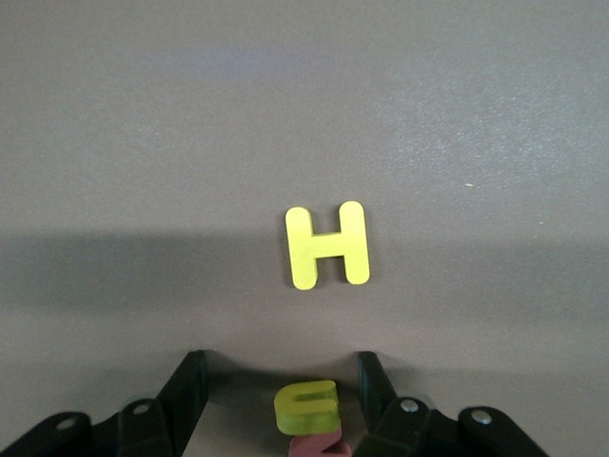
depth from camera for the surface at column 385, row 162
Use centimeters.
Approx. 14.5 cm
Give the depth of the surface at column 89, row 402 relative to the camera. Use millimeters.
Approx. 158 mm
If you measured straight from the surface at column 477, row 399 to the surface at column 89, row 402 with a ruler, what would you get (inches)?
Approx. 6.5 in
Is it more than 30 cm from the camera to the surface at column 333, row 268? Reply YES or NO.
NO
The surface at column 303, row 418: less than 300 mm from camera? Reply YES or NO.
YES
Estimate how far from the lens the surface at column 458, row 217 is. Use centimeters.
Approx. 14.5 cm
